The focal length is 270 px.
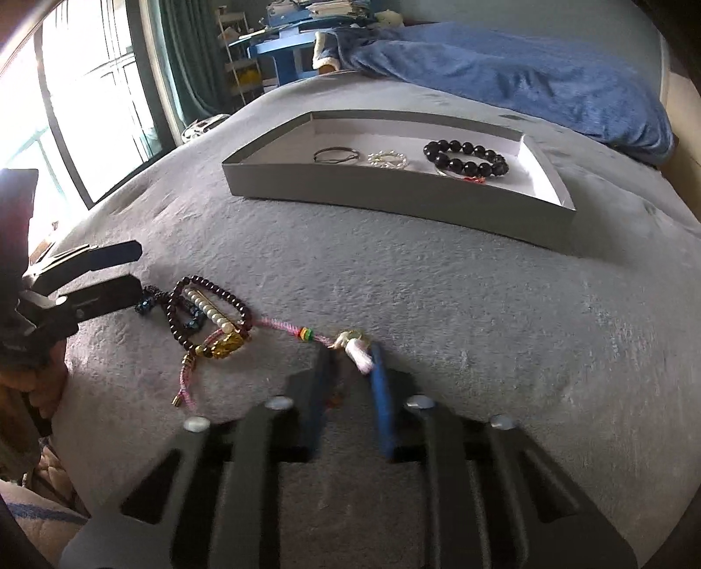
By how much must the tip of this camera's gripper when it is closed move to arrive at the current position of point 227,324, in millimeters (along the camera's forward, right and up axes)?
(4, -65, 17)

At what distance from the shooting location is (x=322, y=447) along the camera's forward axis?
0.095 metres

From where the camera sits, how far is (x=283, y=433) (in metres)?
0.068

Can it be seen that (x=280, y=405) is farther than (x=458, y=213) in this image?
No

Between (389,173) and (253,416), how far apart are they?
0.159m

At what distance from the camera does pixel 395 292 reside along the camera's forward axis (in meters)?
0.146

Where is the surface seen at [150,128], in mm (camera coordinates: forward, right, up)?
(1347, -1480, 1188)

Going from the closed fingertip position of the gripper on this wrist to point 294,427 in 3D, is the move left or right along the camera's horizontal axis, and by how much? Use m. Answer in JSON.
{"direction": "left", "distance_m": 0.017}

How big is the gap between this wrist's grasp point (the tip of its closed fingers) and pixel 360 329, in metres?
0.017

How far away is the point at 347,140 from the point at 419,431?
33.3 cm

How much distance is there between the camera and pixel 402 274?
0.505 ft

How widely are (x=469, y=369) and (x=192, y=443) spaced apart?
0.373ft

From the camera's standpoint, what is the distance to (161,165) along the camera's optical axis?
0.352m

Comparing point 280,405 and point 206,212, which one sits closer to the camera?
point 280,405

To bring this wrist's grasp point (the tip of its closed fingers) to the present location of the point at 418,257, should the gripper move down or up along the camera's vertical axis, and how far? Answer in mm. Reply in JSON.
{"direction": "up", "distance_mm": 55}

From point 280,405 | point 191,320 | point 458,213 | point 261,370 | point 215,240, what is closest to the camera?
point 280,405

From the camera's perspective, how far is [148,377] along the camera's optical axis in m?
0.117

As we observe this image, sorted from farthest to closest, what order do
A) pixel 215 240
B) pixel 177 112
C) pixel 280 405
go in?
1. pixel 177 112
2. pixel 215 240
3. pixel 280 405

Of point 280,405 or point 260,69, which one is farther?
point 260,69

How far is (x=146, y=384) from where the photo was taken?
11.4cm

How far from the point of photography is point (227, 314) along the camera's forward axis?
0.145 m

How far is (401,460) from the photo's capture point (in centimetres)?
6.6

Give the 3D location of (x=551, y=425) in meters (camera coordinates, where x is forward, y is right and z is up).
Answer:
(0.085, 0.094, -0.064)

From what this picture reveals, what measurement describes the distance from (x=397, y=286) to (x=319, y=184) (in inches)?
4.01

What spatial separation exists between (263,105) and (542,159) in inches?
23.53

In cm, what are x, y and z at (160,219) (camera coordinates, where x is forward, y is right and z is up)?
(23.9, -20.6, 7.5)

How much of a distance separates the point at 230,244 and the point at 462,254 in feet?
0.536
